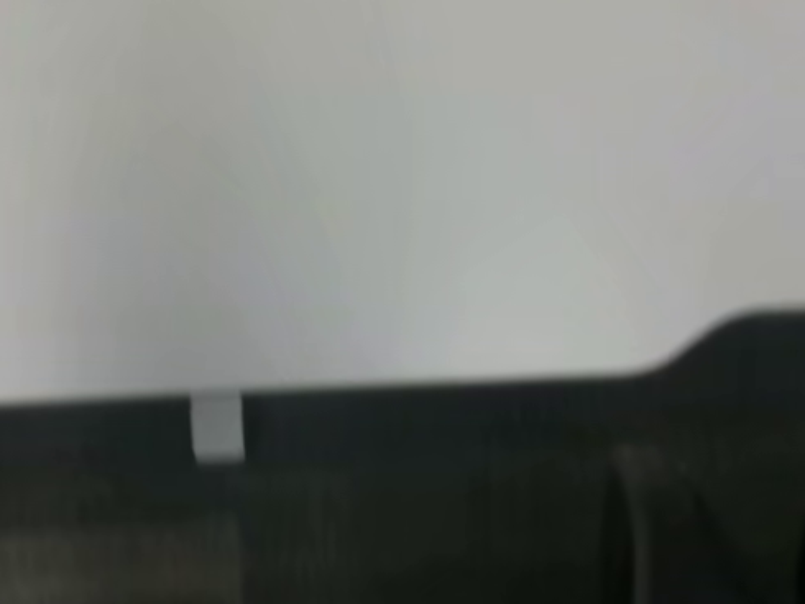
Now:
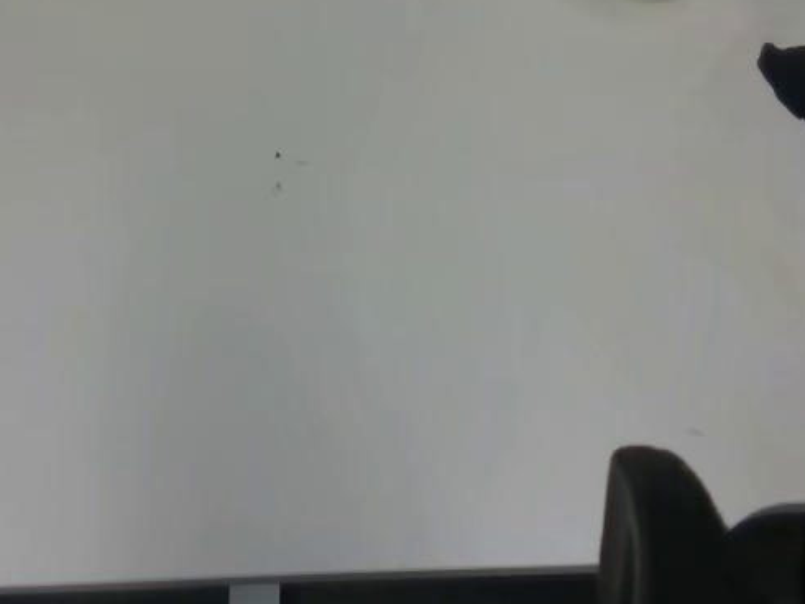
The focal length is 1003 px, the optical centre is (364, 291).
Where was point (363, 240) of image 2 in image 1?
[314, 13]
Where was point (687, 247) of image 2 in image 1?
[676, 20]
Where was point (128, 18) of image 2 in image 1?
out of view
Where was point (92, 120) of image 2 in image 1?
out of view
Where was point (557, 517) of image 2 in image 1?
[519, 324]
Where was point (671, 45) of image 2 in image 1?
out of view
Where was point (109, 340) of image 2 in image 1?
[30, 132]
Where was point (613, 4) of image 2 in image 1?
out of view
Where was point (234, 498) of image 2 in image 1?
[180, 308]
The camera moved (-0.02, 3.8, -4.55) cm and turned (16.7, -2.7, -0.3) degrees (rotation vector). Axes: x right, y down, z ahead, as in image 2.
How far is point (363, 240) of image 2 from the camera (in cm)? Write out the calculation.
In image 1: (314, 13)
Lens distortion: small
Corrected for the turn = (314, 13) rotated by (-16.7, 2.7, 0.3) degrees = (363, 312)
Parallax in y = 312 - 240 = 72 px
Pixels from centre = 312 - 291 = 21 px
Depth = (focal length · move down - pixels from centre · move ahead) / parallax = (1003 · 3.8 - 21 · (-4.55)) / 72 = (3811.4 - (-95.55)) / 72 = 3906.95 / 72 = 54.3 cm
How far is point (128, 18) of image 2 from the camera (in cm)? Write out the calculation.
In image 1: out of view, so can't triangulate
Estimated depth ≈ 61.5 cm
